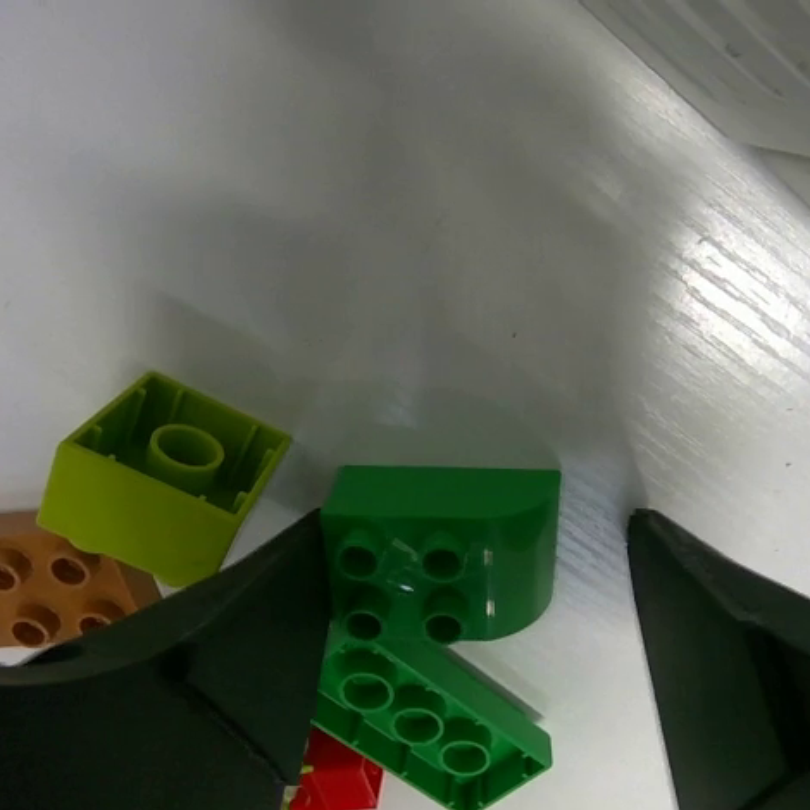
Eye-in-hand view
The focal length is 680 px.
Operator: If the upturned yellow-green brick at 164,474 rolls and bumps the long green brick at 431,724, does the long green brick at 431,724 get pushed left or right as the camera sees it?
A: left
B: right
Robot: B
Operator: If the photo were flipped horizontally, which side would the orange plate at 18,595 be on, left or right?
A: left
B: right
Robot: B
Operator: A sideways reach starts at the upturned yellow-green brick at 164,474 and ends at the long green brick at 431,724. Which image direction is that, left or right?
A: right
B: left
Robot: A
Operator: Scanning upward from the bottom edge of the image, which of the long green brick at 431,724 or the upturned yellow-green brick at 164,474 do you hit first?
A: the long green brick
B: the upturned yellow-green brick
Robot: A
Operator: If something struck the orange plate at 18,595 on its right as seen in the photo, would the orange plate at 18,595 move toward the middle or the edge of the frame?
A: the middle
B: the edge
Robot: B
